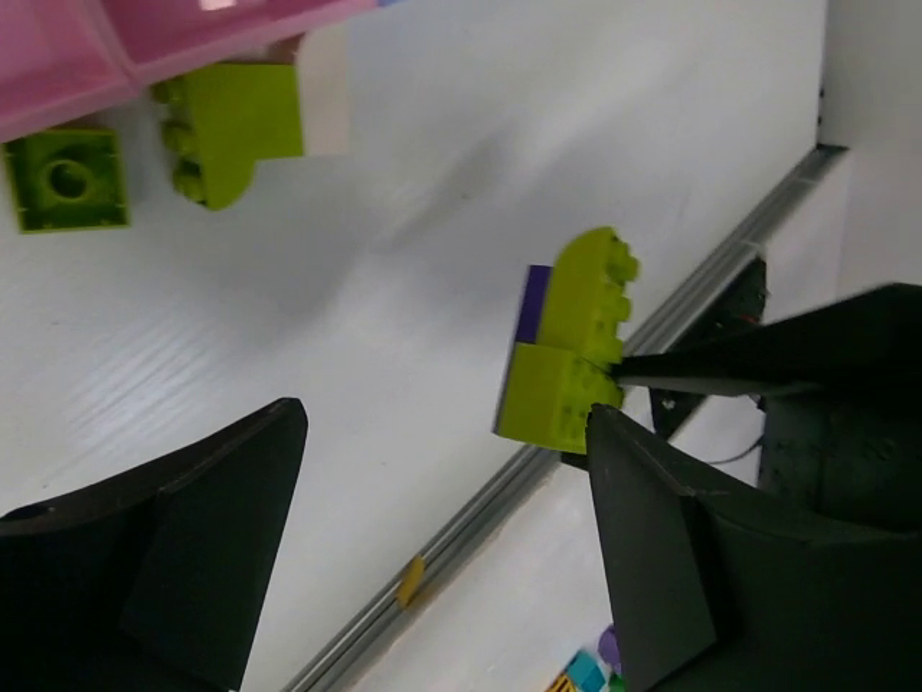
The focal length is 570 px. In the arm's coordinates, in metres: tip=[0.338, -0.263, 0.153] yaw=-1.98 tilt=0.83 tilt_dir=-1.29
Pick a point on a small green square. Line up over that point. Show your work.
Small green square: pixel (65, 173)
Going straight down, the gripper lands at: (244, 295)
Gap right in the picture ≈ -0.057 m
Gap up in the picture ≈ 0.057 m
Picture right, in the arm's axes = (cos(yaw), sin(yaw)) = (cos(-1.98), sin(-1.98)) = (-0.398, -0.917)
Picture up, in the arm's axes = (-sin(yaw), cos(yaw)) = (0.917, -0.398)
Move = gap right · picture right + gap up · picture up = -0.057 · (-0.398, -0.917) + 0.057 · (0.917, -0.398) = (0.075, 0.030) m
Goal = tip + move = (0.338, -0.263) + (0.075, 0.030) = (0.413, -0.233) m
Length of the move = √(0.075² + 0.030²) = 0.081 m
Lined up before the move (within 0.02 m)? 0.081 ≥ 0.02, so no
